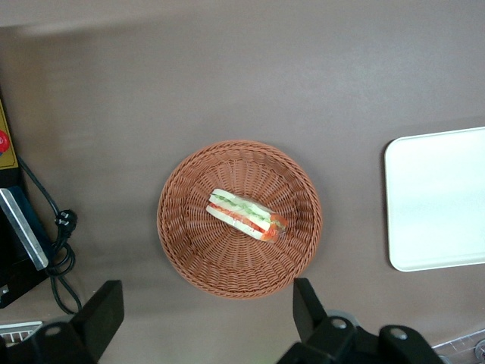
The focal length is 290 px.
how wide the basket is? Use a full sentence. The real width of the basket is roughly 294 mm.
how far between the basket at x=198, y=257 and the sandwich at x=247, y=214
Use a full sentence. The segment joining the basket and the sandwich has a length of 170 mm.
